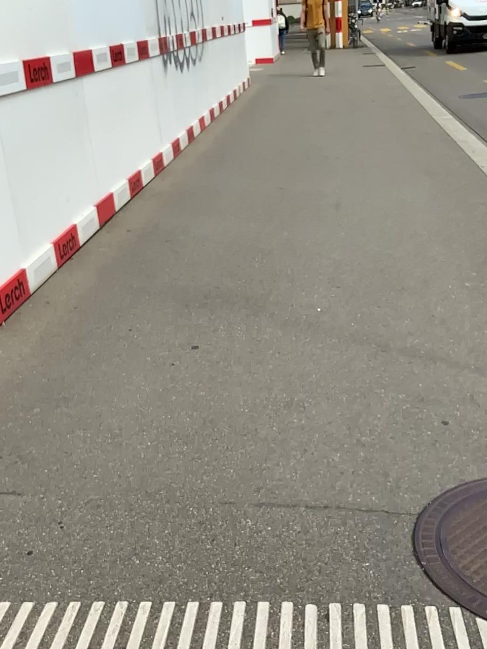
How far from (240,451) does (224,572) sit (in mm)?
666

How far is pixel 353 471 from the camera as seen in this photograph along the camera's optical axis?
2.72 meters

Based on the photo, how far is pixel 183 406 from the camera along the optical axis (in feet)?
10.6

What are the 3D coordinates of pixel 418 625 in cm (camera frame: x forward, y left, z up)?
(202, -42, -73)

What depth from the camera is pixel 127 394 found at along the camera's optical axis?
3363mm

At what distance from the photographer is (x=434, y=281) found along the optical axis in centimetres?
444

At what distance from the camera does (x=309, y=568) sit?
2262mm

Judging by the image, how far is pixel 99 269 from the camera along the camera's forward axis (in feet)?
16.4

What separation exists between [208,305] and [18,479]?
5.67ft

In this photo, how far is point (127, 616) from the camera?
2106mm

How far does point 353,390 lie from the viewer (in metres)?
3.29

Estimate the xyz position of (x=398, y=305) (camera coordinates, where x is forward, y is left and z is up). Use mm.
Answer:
(4149, -747, 91)

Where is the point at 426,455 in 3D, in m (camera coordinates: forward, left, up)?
(2.79, -0.60, -0.43)

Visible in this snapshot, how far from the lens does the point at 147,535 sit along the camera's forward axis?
245cm
